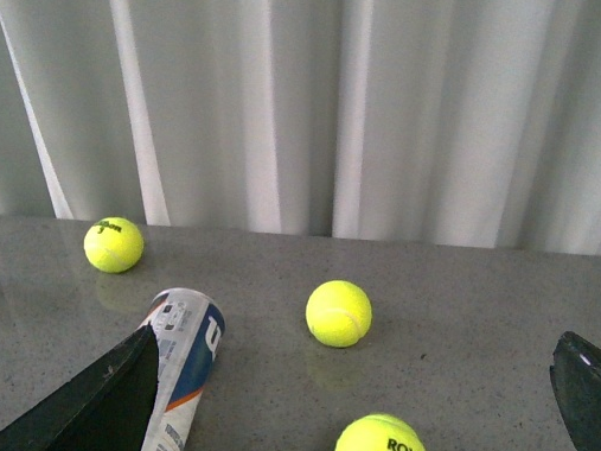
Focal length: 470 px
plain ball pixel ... (338, 312)
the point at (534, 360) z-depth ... 18.5 inches.
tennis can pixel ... (176, 396)
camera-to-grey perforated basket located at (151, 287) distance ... Grey perforated basket not visible.
